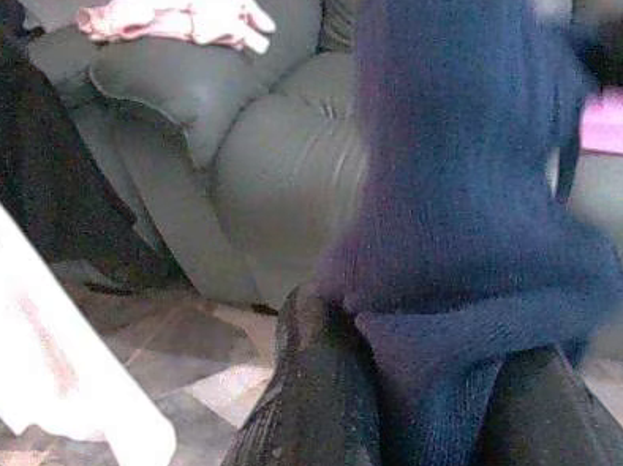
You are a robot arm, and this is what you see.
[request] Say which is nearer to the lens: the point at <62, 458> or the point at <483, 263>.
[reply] the point at <483, 263>
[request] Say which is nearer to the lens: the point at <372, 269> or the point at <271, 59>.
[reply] the point at <372, 269>
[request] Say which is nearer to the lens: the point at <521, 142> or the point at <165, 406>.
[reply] the point at <521, 142>
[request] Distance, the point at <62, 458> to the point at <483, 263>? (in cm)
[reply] around 120.5 cm
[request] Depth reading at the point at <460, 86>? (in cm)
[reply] around 7.1 cm
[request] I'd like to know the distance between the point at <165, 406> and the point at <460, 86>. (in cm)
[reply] around 117.9 cm
